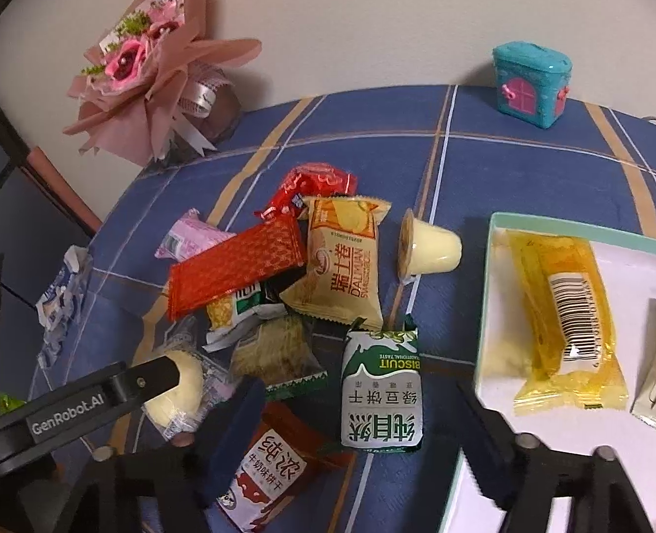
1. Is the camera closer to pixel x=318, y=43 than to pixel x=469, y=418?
no
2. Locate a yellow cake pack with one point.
x=346, y=262
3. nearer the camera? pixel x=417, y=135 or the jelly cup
the jelly cup
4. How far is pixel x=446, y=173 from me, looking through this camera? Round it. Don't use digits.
twenty-four centimetres
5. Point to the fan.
not in frame
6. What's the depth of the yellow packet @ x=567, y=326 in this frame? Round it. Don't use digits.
ten centimetres
